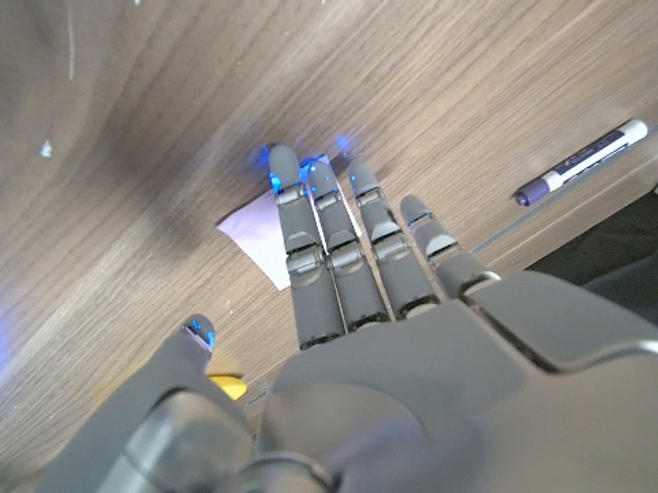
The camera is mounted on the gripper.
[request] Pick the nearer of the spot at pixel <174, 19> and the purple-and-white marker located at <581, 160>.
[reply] The spot at pixel <174, 19>.
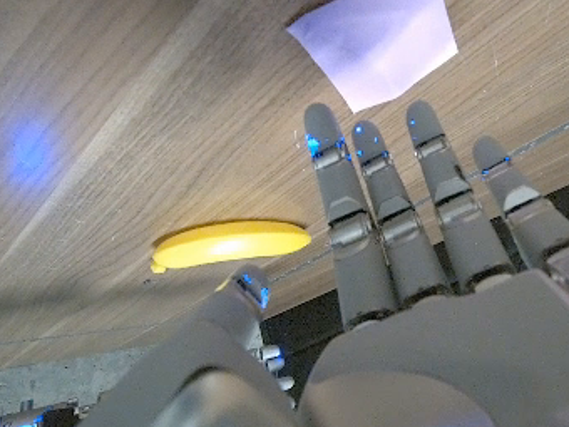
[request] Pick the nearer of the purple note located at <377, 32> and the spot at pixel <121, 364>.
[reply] The purple note located at <377, 32>.
